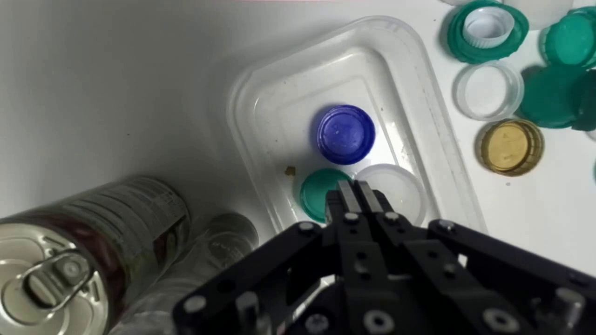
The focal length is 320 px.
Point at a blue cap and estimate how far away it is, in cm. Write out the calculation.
Location: (345, 135)
Opposite edges: (345, 104), (345, 164)
Size in pixels = 164 - 104 = 60 px
Real size ≈ 4.1 cm
Distance = focal length · real size / size in pixels = 320 · 4.1 / 60 = 21.9 cm
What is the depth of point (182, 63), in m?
0.221
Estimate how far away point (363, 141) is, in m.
0.220
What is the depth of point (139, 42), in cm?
21.9
